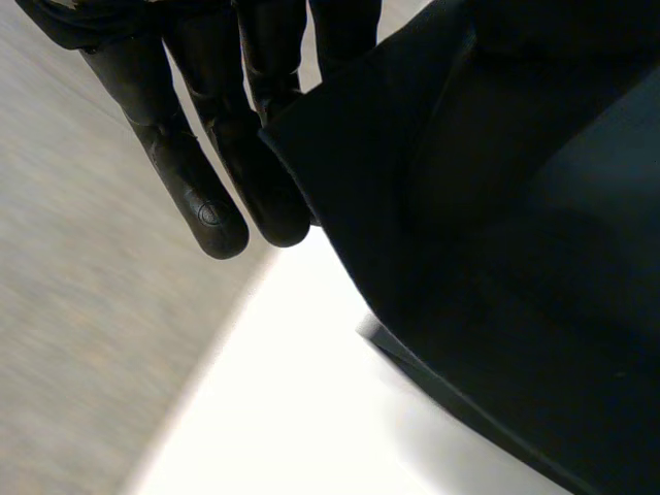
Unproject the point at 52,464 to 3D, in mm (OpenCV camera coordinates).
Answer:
(-383, 294, 552)

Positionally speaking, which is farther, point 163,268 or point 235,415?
point 163,268

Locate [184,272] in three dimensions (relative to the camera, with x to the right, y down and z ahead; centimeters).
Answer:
(-23.0, 3.4, 63.4)

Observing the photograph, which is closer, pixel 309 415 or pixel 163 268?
pixel 309 415

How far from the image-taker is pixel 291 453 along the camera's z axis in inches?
13.47

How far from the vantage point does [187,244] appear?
0.64 meters

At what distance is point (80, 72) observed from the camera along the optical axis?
0.57 meters

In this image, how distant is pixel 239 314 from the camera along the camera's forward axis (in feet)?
2.17

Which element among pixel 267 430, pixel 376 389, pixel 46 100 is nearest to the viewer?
pixel 376 389

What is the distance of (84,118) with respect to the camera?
569mm

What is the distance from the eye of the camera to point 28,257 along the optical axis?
0.54m

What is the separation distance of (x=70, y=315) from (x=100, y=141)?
25.0cm

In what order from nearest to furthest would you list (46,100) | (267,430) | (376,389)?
(376,389) < (267,430) < (46,100)

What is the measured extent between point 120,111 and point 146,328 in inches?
12.76

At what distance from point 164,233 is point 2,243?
199 millimetres

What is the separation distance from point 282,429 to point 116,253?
381mm

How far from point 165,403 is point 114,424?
0.07 meters

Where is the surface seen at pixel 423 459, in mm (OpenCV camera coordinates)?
(55, 125, 241)

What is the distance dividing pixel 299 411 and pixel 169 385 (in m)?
0.34

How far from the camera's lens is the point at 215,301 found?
2.153 ft

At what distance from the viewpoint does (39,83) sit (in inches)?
21.42

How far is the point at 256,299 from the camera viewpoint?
0.64 meters
